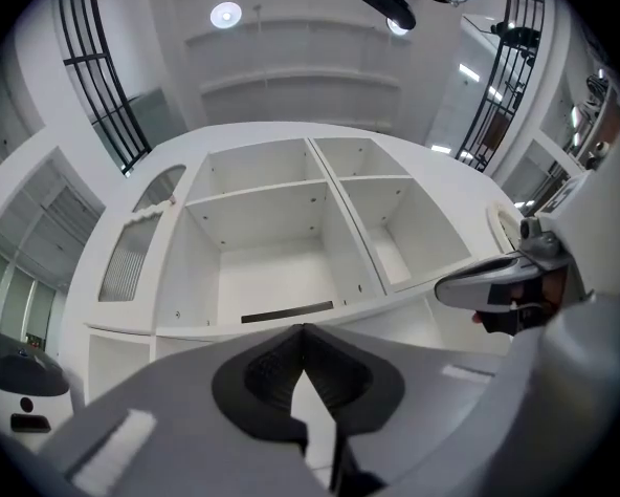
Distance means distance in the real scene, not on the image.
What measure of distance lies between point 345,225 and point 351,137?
482mm

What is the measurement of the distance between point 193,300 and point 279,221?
0.324m

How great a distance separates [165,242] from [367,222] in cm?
61.5

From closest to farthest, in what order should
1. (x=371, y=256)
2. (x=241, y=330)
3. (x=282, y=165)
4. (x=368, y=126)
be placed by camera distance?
(x=241, y=330) < (x=371, y=256) < (x=282, y=165) < (x=368, y=126)

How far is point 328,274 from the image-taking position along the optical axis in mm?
516

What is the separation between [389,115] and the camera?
3.161 metres

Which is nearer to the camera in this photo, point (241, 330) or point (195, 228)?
point (241, 330)

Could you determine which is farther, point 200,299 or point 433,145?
point 433,145

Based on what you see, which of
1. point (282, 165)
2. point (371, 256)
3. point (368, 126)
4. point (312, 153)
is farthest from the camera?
point (368, 126)

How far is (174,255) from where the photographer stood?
11.29 inches

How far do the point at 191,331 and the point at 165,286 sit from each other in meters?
0.121

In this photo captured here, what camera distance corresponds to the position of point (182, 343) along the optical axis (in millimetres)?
241

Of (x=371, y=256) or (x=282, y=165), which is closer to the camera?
(x=371, y=256)

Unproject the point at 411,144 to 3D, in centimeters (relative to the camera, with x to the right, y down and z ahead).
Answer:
(95.5, -97.7, 118.9)

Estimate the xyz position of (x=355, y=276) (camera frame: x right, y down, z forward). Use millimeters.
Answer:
(95, 58, 321)

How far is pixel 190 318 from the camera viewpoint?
29.7cm

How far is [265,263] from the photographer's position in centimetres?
53.1

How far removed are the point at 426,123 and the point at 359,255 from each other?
4.383 m

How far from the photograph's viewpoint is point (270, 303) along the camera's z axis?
18.23 inches

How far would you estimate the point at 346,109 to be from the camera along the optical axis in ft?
10.647

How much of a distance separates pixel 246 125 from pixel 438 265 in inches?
80.03

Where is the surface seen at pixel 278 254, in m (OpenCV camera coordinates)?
(-0.113, 0.020, 0.550)

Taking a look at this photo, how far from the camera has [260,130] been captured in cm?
125.8
